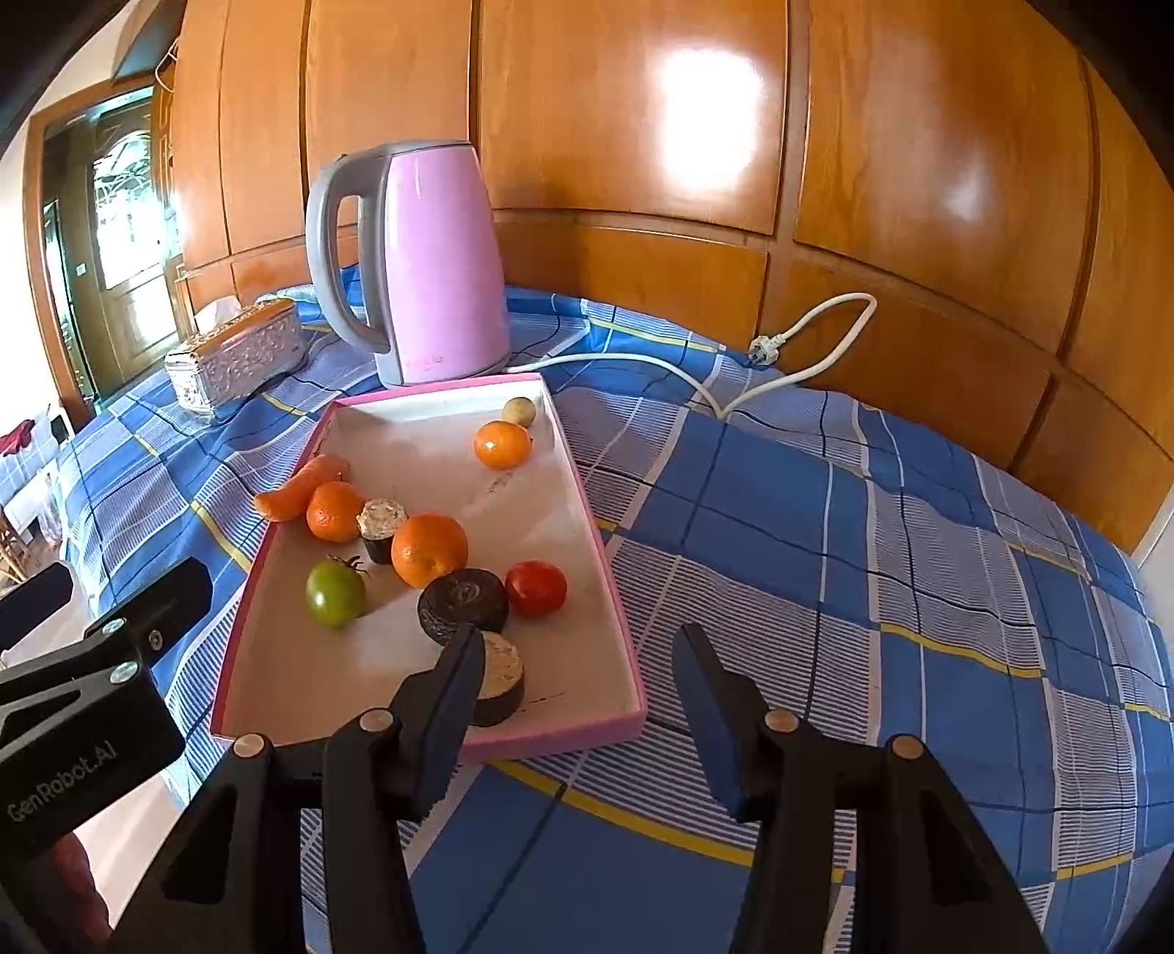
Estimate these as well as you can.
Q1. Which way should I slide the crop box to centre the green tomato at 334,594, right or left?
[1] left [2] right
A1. 1

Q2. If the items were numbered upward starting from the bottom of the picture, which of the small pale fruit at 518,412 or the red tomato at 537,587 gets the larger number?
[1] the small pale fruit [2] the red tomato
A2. 1

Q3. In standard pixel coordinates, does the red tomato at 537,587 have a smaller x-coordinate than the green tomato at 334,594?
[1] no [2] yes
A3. 1

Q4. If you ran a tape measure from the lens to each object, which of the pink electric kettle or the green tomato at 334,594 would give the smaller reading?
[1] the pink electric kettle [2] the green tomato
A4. 2

